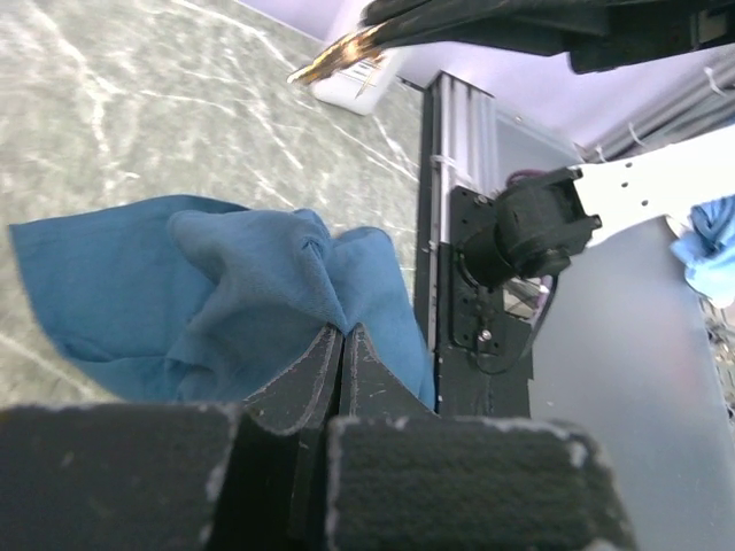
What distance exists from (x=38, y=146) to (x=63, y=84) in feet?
0.218

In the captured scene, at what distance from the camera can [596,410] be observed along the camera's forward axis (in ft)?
1.706

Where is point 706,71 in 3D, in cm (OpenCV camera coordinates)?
(43.7, -26.5, 57.1)

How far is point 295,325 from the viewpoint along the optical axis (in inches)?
5.65

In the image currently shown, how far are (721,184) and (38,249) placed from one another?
20.56 inches

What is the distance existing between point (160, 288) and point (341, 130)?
0.875 ft

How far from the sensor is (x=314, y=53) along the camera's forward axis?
52.6 cm

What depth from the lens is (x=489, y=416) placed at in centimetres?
44.8

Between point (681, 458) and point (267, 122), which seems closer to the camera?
point (267, 122)

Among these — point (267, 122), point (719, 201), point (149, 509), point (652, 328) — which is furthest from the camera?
point (719, 201)

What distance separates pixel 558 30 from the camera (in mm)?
158

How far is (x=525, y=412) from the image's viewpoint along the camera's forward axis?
1.537 ft

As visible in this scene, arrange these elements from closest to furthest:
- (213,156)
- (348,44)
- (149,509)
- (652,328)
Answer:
(149,509)
(348,44)
(213,156)
(652,328)

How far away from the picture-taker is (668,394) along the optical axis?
59.2 cm

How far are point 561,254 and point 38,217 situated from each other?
0.417m

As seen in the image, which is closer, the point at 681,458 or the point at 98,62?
the point at 98,62

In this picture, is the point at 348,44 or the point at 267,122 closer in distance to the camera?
the point at 348,44

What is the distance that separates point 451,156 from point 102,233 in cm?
40.1

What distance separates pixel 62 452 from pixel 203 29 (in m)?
0.533

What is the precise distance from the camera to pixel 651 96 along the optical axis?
2.069ft

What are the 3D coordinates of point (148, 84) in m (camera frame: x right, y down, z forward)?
(-0.202, -0.180, 0.414)

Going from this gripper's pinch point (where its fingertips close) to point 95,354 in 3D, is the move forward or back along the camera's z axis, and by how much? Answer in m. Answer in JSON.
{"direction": "forward", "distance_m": 0.161}

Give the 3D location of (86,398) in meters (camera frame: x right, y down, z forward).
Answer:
(-0.192, 0.083, 0.305)

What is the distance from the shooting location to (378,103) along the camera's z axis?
1.786ft

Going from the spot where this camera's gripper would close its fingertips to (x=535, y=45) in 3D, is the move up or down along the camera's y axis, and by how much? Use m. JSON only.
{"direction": "up", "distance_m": 0.102}

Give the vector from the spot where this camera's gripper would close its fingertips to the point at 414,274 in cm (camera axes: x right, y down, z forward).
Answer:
(5.6, -2.1, 32.6)

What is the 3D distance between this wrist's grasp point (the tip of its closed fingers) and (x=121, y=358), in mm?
237
